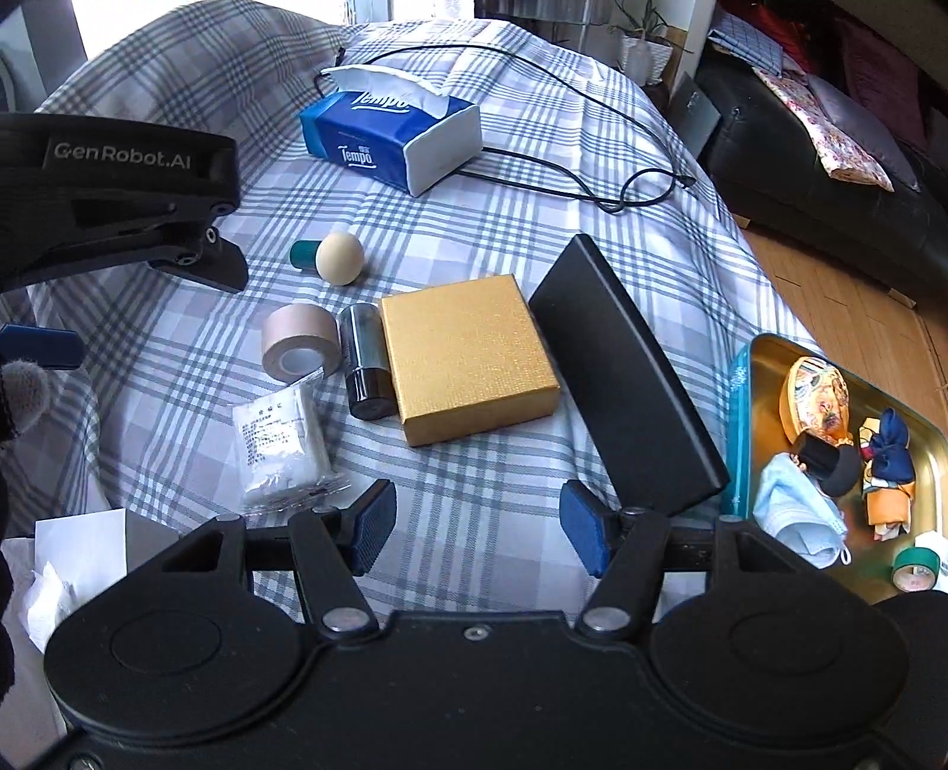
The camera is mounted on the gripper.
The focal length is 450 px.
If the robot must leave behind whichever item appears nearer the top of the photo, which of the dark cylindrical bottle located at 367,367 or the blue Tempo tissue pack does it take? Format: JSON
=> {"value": "the dark cylindrical bottle"}
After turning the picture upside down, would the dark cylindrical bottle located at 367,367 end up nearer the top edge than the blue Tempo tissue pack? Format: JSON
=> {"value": "yes"}
